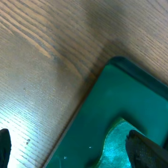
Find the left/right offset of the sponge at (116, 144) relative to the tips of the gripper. 7.9 centimeters right
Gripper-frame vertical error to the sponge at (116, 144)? 12.5 centimeters down
